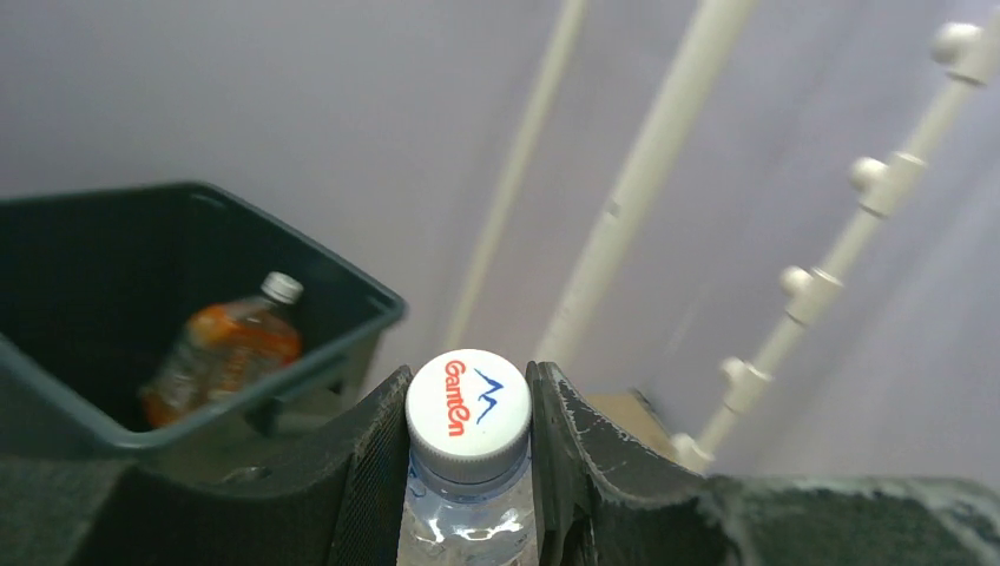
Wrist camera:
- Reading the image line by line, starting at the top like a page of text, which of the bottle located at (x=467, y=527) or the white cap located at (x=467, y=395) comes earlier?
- the white cap
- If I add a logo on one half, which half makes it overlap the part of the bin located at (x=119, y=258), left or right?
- left
